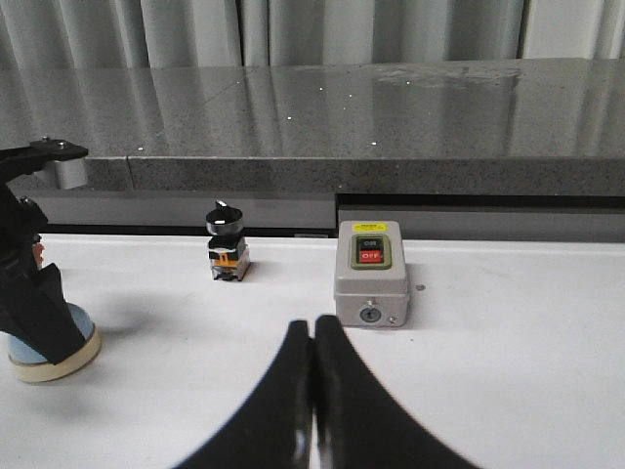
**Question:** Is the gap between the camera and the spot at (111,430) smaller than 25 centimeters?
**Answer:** no

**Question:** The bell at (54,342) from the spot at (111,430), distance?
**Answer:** ~7.3 centimeters

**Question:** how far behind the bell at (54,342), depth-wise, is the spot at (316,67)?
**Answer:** ~67.7 centimeters

